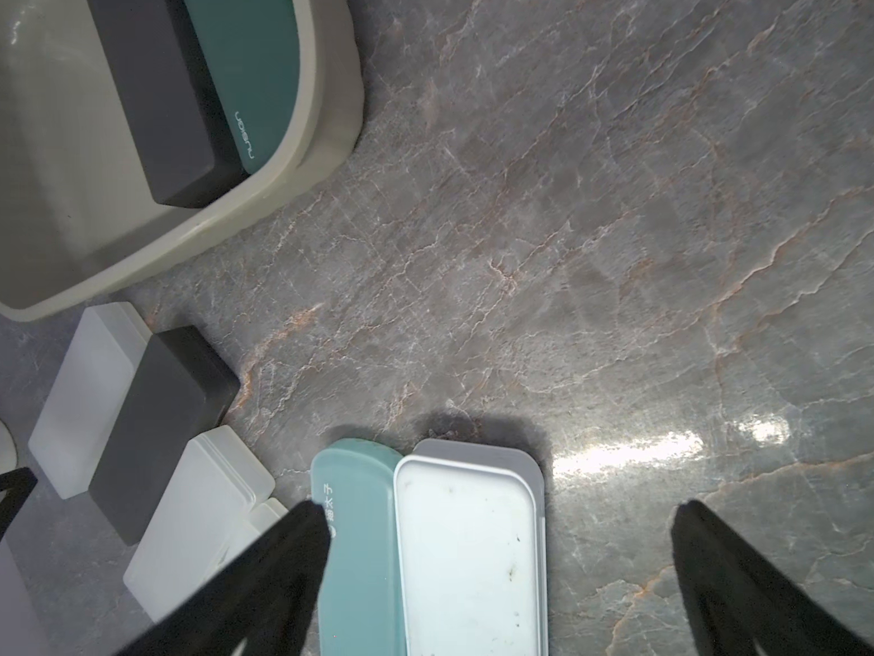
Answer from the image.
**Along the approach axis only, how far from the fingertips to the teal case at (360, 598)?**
Still 8.6 centimetres.

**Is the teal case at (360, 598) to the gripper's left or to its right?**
Pretty sure it's left.

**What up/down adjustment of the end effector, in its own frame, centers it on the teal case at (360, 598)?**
Move 19.1 centimetres down.

